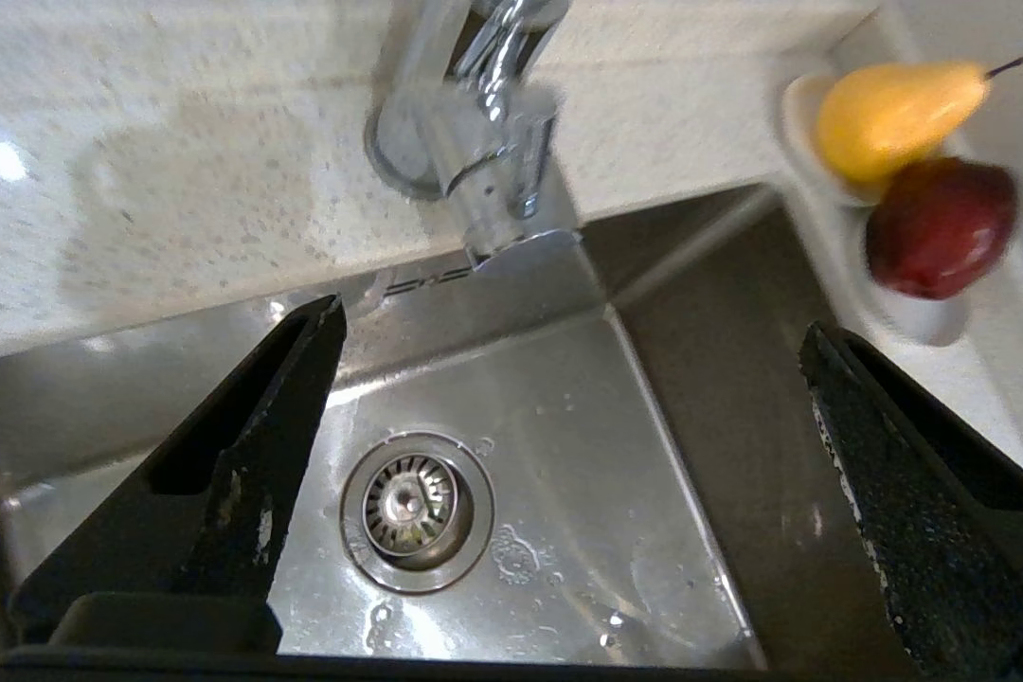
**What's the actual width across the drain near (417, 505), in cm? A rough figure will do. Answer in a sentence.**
The drain near (417, 505) has a width of 12 cm.

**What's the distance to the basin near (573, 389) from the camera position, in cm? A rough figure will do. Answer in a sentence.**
The basin near (573, 389) appears at a camera distance of 55 cm.

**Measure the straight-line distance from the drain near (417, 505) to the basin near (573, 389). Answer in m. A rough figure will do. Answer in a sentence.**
The direct distance between the drain near (417, 505) and the basin near (573, 389) works out to 0.17 m.

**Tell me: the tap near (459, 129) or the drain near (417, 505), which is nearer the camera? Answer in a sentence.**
Looking at the tap near (459, 129) and the drain near (417, 505), the camera sits closer to the tap.

